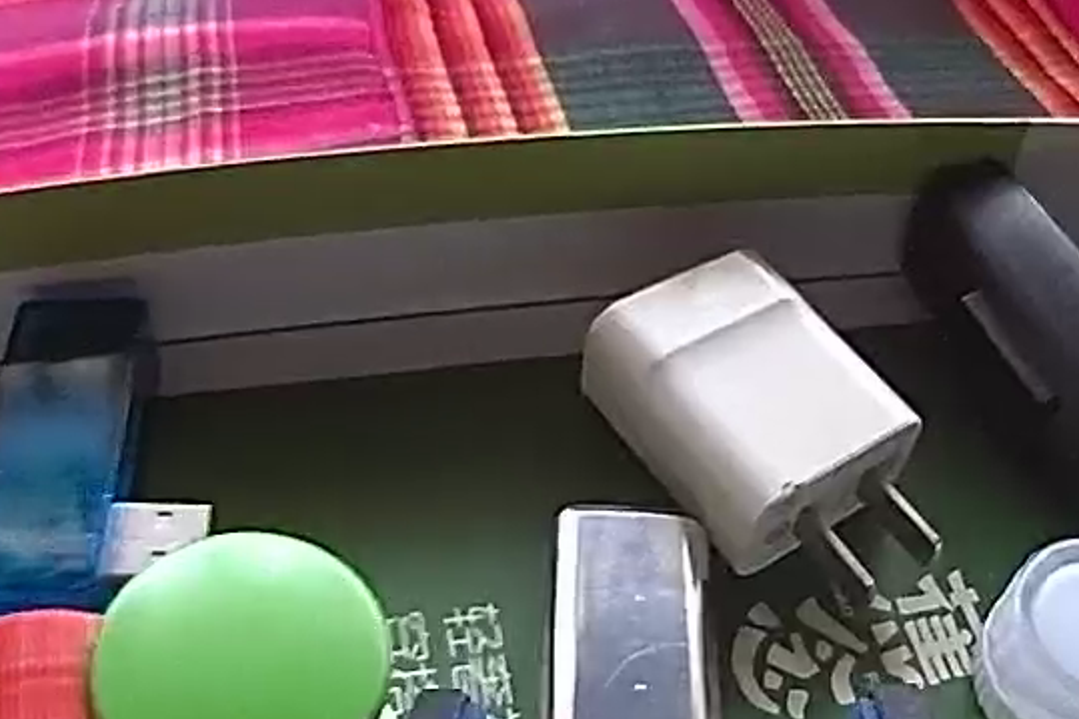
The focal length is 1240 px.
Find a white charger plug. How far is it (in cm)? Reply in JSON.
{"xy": [745, 403], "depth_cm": 17.1}
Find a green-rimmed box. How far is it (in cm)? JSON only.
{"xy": [367, 321], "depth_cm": 19.1}
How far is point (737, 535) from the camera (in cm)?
16.6
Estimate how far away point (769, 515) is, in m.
0.165
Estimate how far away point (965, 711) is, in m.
0.167
